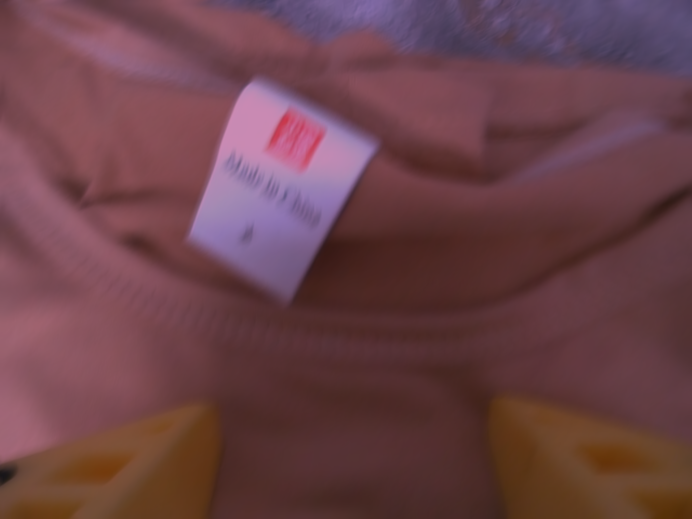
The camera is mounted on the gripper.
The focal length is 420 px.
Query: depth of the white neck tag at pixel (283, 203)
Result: 75 millimetres.
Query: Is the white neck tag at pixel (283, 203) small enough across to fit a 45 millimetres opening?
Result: Yes.
